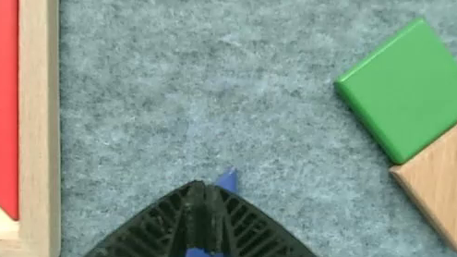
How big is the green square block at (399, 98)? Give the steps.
Real span ≈ 3.6 cm
Edges: (365, 125), (453, 57)
Apparent span = √((453 - 365)² + (125 - 57)²) = 111 px
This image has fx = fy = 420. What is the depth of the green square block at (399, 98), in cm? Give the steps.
Distance from the camera = focal length · real span / apparent span = 420 · 3.6 / 111 = 13.6 cm
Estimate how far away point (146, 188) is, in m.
0.144
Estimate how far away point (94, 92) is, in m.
0.146
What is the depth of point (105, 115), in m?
0.145
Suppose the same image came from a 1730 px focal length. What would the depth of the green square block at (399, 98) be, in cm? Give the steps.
Distance from the camera = focal length · real span / apparent span = 1730 · 3.6 / 111 = 56.1 cm
